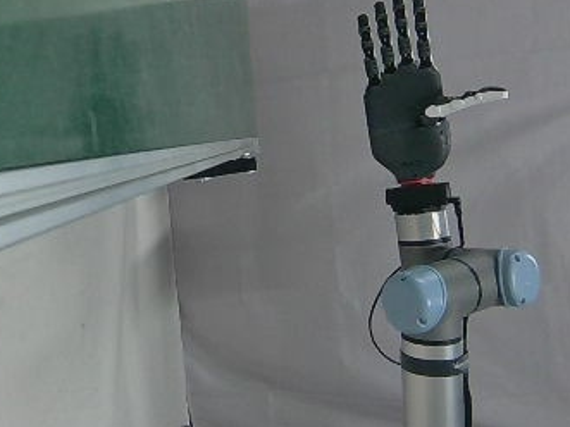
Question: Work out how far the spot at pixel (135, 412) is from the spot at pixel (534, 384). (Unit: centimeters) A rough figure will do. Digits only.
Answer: 75

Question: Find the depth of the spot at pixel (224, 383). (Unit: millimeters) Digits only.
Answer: 1515

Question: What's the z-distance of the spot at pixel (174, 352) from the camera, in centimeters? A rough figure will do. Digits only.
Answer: 144

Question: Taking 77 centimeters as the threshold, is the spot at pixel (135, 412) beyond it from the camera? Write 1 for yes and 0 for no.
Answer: 1

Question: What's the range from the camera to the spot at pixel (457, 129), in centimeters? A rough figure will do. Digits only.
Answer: 145

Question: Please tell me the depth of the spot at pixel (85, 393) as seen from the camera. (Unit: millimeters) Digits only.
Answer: 896

